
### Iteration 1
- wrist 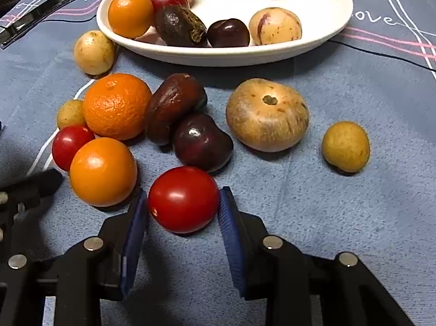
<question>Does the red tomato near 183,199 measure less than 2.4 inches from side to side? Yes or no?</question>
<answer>yes</answer>

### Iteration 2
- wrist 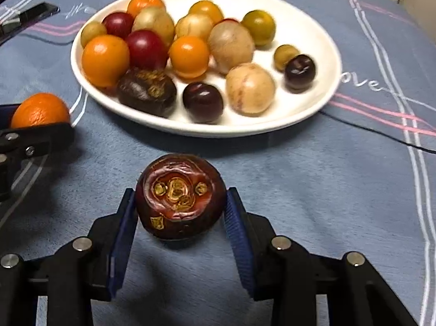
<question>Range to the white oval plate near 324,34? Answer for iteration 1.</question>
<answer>The distance between the lens and the white oval plate near 324,34 is 5.7 inches.</answer>
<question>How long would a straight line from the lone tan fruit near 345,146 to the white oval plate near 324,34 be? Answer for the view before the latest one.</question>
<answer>Going straight from the lone tan fruit near 345,146 to the white oval plate near 324,34 covers 3.2 inches.</answer>
